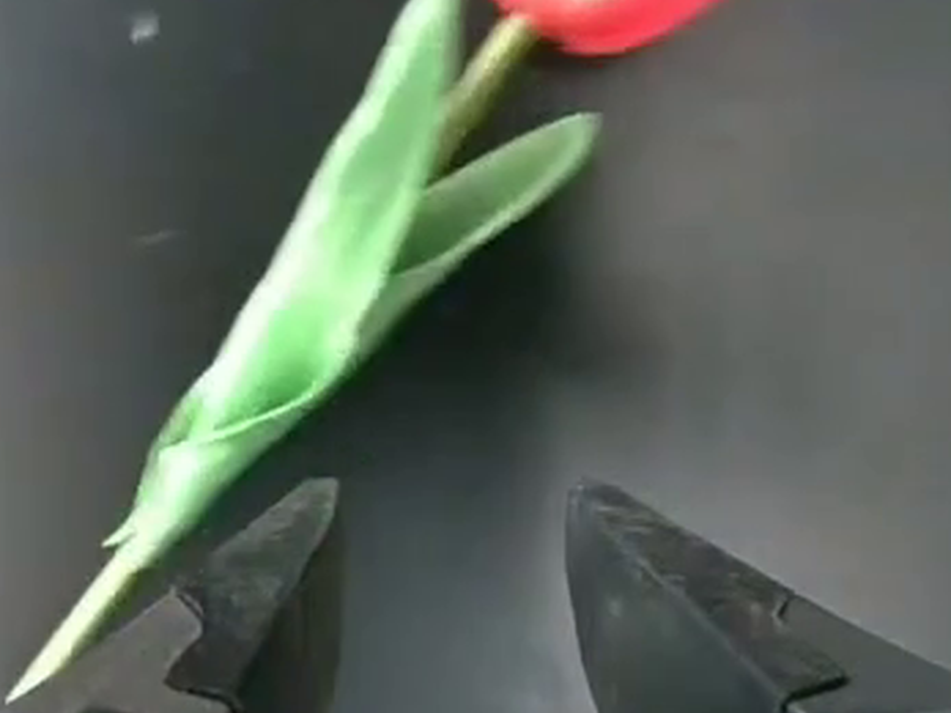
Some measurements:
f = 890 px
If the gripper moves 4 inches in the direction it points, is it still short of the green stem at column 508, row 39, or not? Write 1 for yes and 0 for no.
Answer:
0
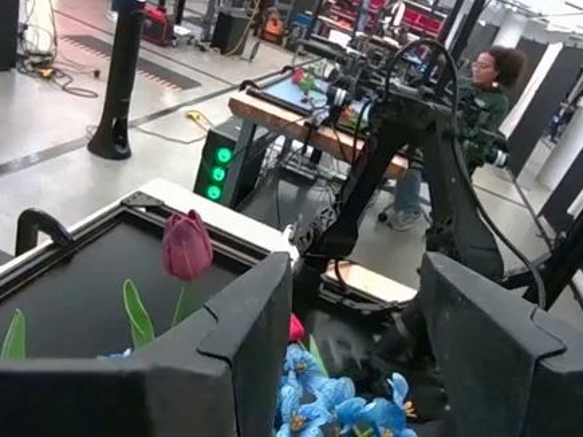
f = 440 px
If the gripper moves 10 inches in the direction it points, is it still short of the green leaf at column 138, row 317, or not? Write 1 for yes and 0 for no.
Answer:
0
